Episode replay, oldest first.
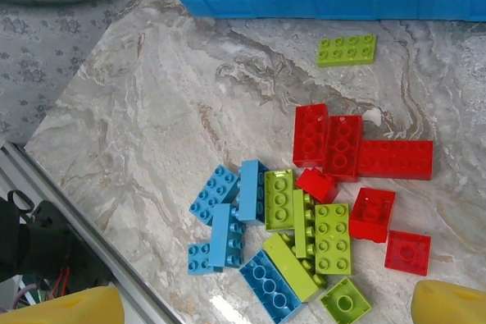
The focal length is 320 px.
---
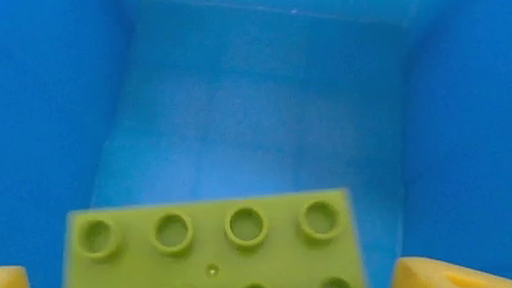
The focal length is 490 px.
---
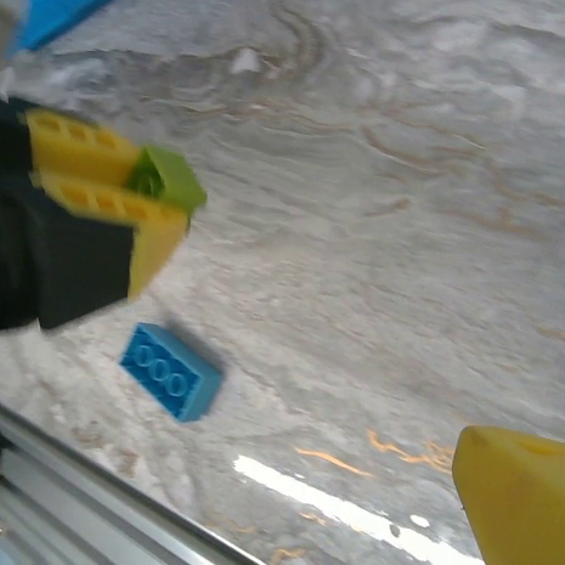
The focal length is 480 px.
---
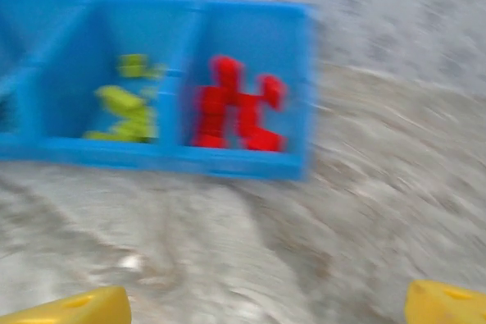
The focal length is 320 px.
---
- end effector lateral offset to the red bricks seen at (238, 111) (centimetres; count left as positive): 3.4
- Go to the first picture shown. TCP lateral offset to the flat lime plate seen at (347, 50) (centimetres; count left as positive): -9.4
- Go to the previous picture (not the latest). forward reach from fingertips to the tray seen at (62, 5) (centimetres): 40.0
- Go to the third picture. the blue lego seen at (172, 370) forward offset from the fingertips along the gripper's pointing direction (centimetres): 16.2
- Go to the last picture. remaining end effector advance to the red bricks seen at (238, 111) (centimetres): 36.7
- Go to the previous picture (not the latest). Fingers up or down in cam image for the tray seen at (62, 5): up
